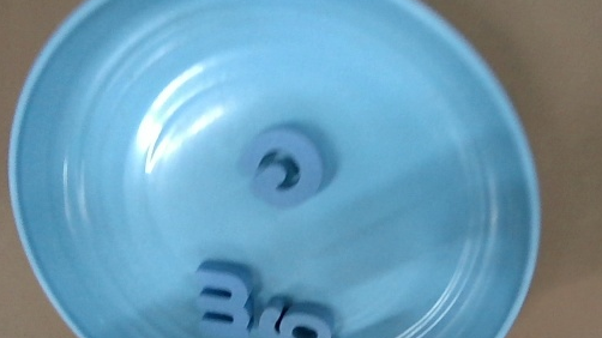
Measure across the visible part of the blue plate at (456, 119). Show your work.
Physical size ≈ 19.2 cm
Edges: (29, 76), (522, 305)
Size in pixels = √((522 − 29)² + (305 − 76)²) = 544 px
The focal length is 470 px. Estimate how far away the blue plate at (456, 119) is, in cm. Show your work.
Distance = focal length × physical size ÷ size in pixels = 470 × 19.2 ÷ 544 = 16.6 cm
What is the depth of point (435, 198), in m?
0.18
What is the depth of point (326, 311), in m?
0.21
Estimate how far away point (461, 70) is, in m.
0.16
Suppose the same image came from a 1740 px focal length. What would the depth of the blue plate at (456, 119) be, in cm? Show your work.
Distance = focal length × physical size ÷ size in pixels = 1740 × 19.2 ÷ 544 = 61.4 cm
